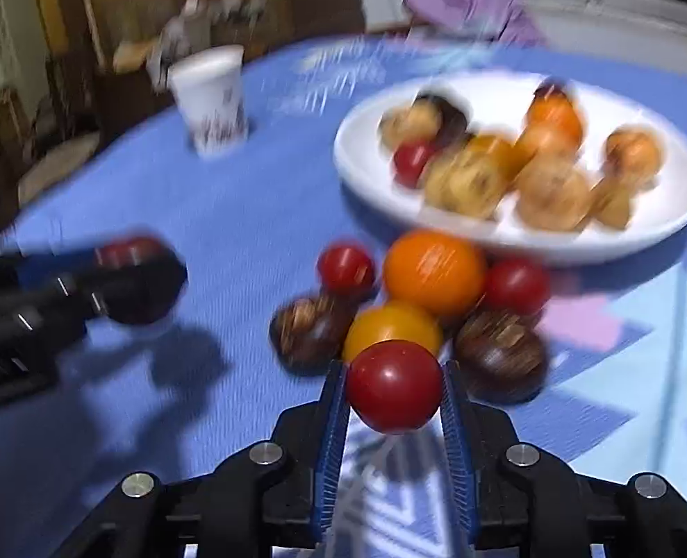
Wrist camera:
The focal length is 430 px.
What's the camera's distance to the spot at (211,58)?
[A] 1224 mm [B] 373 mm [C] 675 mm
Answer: [B] 373 mm
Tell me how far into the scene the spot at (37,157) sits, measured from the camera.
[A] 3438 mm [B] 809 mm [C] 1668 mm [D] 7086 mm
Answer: [C] 1668 mm
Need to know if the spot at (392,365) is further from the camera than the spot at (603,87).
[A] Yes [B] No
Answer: [B] No
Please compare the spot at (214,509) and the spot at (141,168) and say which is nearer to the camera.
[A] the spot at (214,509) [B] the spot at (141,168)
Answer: [A] the spot at (214,509)
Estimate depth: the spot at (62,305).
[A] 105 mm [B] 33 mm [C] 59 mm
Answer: [A] 105 mm
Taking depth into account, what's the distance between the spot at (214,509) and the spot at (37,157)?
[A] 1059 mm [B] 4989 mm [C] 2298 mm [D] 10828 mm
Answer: [C] 2298 mm
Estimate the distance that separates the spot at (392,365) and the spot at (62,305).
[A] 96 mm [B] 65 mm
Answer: [A] 96 mm
